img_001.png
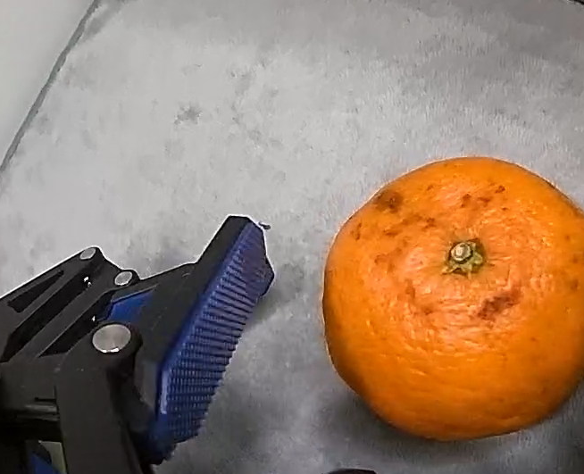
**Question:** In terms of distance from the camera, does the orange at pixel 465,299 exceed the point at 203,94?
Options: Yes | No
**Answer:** No

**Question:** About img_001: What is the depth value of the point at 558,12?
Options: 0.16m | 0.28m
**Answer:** 0.16m

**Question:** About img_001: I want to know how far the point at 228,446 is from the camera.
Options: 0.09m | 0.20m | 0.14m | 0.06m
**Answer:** 0.20m

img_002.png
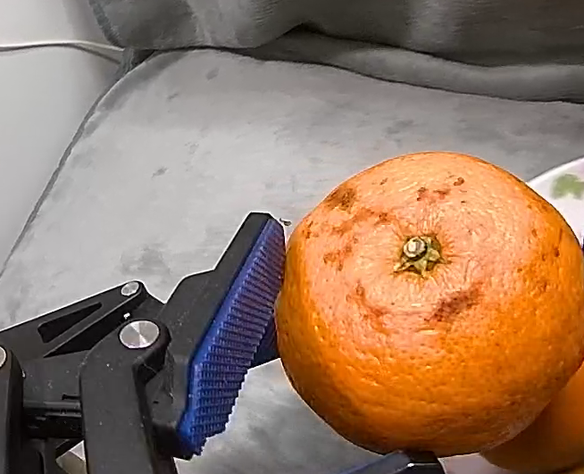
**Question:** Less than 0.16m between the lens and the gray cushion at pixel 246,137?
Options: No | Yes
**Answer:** No

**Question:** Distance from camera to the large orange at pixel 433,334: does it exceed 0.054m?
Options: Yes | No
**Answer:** Yes

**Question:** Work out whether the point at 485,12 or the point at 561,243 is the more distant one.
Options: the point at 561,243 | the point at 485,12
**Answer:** the point at 485,12

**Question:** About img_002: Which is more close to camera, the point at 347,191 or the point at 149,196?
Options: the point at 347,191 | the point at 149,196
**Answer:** the point at 347,191

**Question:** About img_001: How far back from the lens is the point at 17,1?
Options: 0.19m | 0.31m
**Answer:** 0.31m

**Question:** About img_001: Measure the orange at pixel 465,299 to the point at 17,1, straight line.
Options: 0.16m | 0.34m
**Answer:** 0.34m

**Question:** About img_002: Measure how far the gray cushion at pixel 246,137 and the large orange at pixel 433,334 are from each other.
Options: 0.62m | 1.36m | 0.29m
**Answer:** 0.29m

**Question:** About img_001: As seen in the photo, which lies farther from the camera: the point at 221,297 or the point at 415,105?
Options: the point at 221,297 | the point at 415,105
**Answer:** the point at 415,105

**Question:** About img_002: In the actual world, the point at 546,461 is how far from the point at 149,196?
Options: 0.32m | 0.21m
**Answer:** 0.32m

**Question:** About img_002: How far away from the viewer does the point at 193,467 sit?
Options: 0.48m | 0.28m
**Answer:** 0.28m

